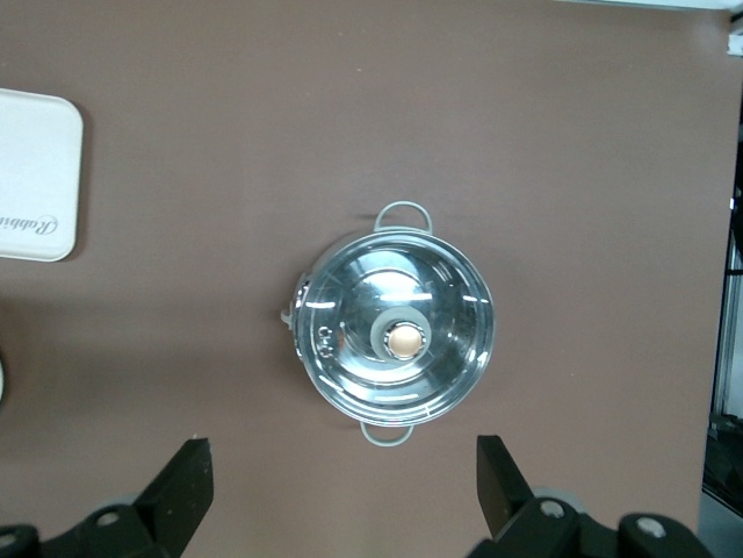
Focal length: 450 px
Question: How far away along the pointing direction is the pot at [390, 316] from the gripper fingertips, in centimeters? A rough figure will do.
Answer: 35 centimeters.

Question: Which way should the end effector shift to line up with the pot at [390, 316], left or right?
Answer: It's right for the pot at [390, 316].

